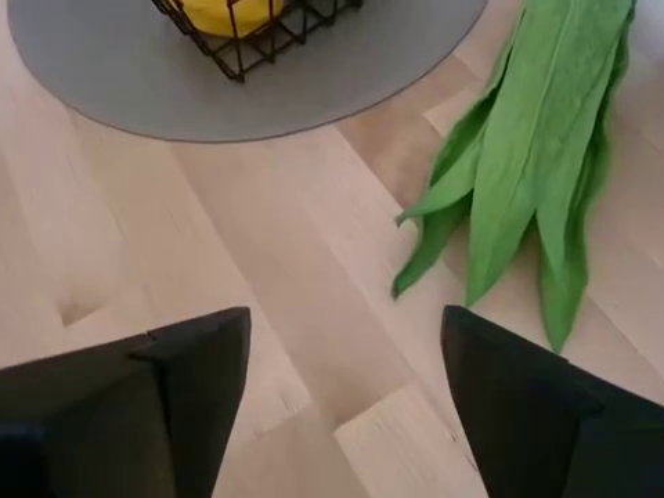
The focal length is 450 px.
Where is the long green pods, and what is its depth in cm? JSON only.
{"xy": [527, 154], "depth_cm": 21.0}
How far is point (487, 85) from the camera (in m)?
0.259
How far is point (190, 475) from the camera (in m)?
0.070
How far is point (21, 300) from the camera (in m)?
0.241
